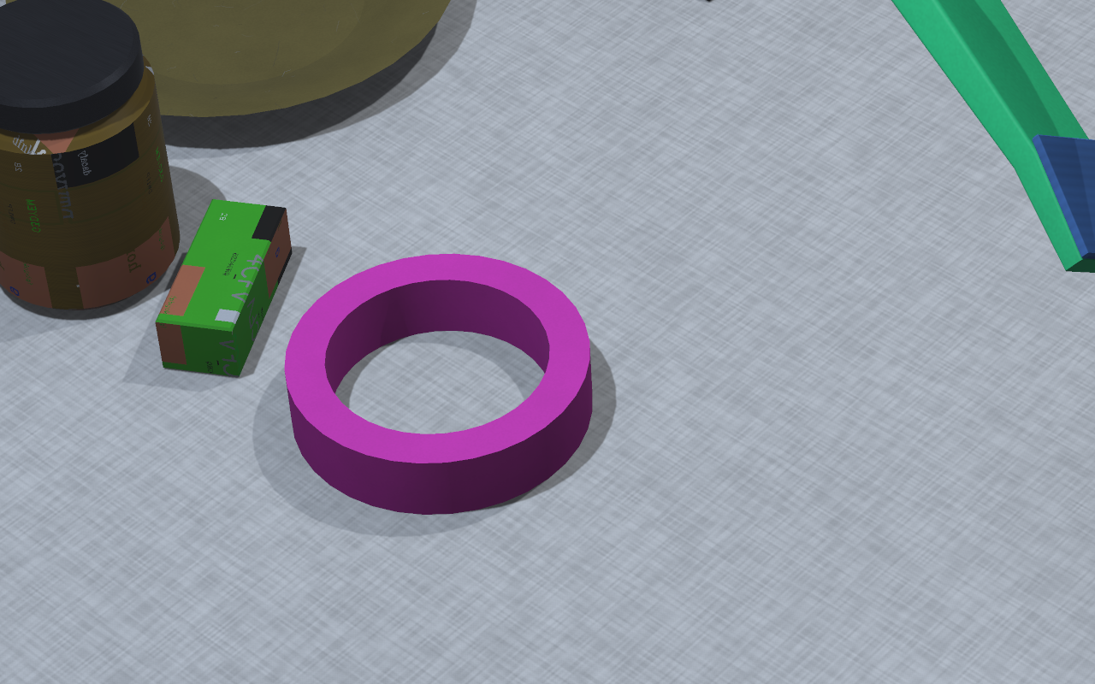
(1) Report the depth value at the box located at column 224, row 288. Give it in metres. Just the number.
Solution: 1.117
(2) The jar located at column 80, row 157 — depth? Give it in metres. Just the number.
Solution: 1.094
(3) Give me the range from the camera to the spot at column 475, row 261. Give it in metres. Just the number.
Solution: 1.120
(4) Is it more than 2 meters from the camera to the spot at column 111, row 141?
Solution: No
(5) From the camera, how far is the spot at column 567, row 350? Give it in metres. Just the number.
Solution: 1.085
(6) Pick the farther one: the spot at column 991, row 556 or the spot at column 482, row 36.
Solution: spot at column 482, row 36
(7) How far back from the lens is the spot at column 122, row 69? Give it in metres. Just the number.
Solution: 1.092
(8) Distance of the spot at column 584, row 258 from the lens? Give it in metres. Just the number.
Solution: 1.155
